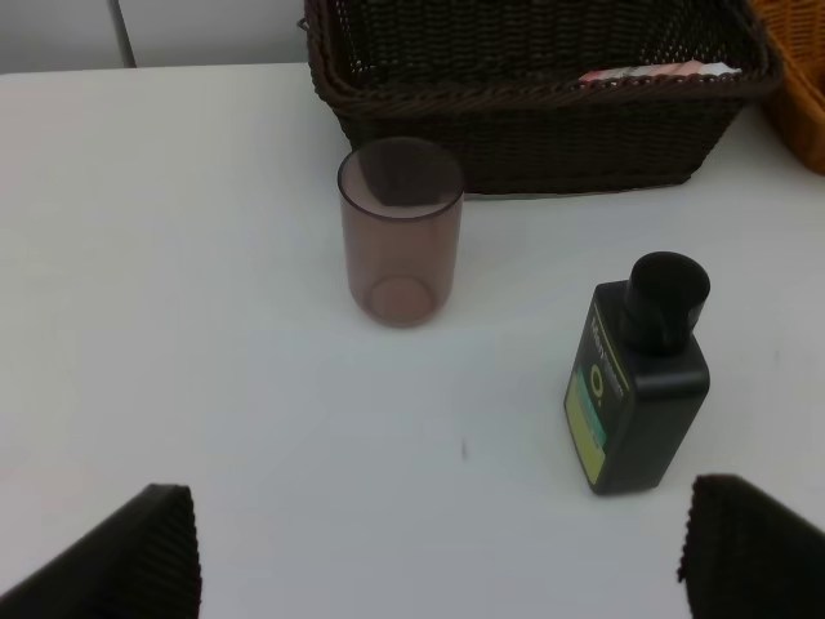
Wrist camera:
Prompt: Still short of the cup after the jaws advance 20 inches straight ahead? Reply YES or NO.
Response: NO.

Prompt: Determine whether the gripper is lined up with the cup to a tolerance of 0.6 inches. Reply YES or NO.
Response: NO.

